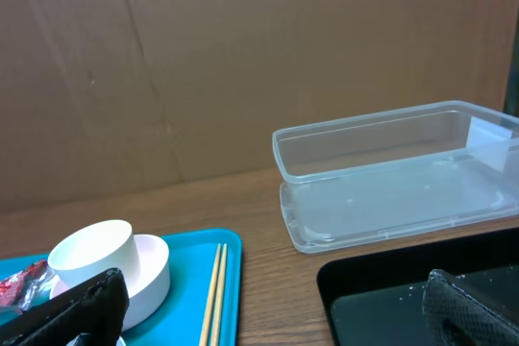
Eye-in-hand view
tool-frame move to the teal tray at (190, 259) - left 11.1 centimeters / down 20.4 centimeters / forward 25.1 centimeters
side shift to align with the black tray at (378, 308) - right 10.0 centimeters
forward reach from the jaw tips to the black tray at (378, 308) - 14.7 centimeters
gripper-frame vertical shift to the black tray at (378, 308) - down 17.4 centimeters
